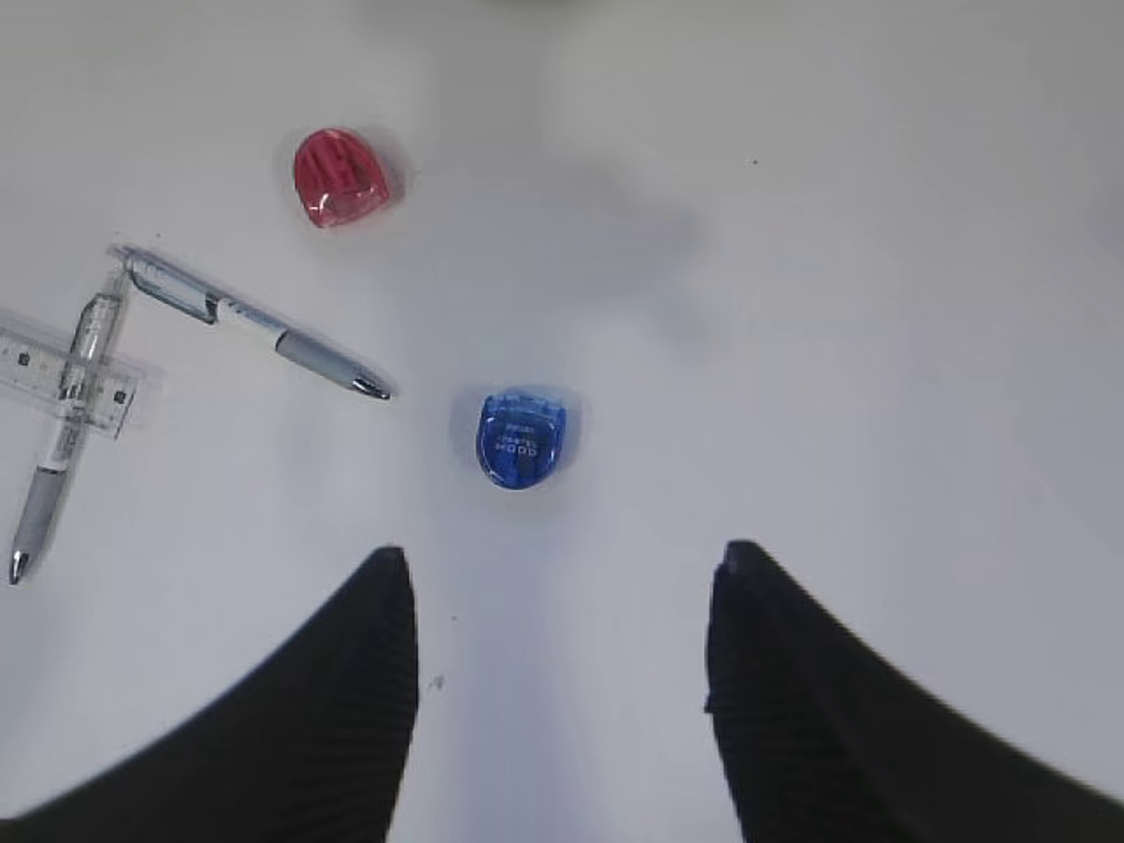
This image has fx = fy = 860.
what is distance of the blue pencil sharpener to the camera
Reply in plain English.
Roughly 0.371 m from the viewpoint.
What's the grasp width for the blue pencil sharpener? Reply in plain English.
0.041 m, roughly.
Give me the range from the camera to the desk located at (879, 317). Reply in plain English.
0.379 m.
